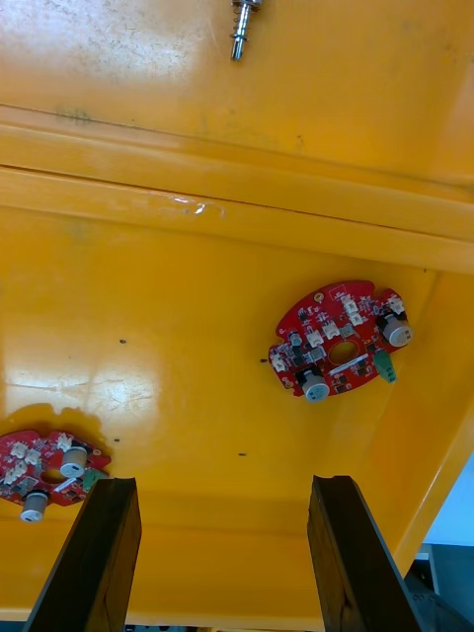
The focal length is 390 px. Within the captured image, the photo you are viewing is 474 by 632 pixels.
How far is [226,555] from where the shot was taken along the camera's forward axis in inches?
12.67

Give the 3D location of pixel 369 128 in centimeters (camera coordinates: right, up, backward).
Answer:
(7.7, 9.6, -20.9)

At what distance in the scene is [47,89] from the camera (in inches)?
7.64

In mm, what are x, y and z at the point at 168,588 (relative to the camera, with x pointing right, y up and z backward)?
(-45, -215, -293)

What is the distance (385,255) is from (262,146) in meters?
0.091

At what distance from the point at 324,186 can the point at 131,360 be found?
6.67 inches

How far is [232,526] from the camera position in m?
0.335

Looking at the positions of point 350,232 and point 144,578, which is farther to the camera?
point 144,578

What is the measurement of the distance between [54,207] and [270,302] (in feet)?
0.454

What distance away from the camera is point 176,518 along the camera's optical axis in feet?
1.075

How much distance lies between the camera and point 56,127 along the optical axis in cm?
19.0

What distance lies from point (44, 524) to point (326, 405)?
252 mm

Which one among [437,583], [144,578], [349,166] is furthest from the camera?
[437,583]

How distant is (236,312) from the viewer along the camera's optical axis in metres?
0.249

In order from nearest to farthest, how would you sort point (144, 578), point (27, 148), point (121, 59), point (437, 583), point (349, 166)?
1. point (27, 148)
2. point (121, 59)
3. point (349, 166)
4. point (144, 578)
5. point (437, 583)

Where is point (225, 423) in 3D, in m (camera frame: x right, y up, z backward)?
(-0.001, -0.086, -0.287)

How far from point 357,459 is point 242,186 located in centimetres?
25.1

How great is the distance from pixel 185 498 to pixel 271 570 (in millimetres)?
93

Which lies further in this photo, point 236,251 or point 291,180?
point 236,251

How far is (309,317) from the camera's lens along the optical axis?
0.782ft

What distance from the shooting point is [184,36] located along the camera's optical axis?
7.40 inches

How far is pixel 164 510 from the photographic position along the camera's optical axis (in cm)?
32.2

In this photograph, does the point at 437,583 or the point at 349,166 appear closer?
the point at 349,166
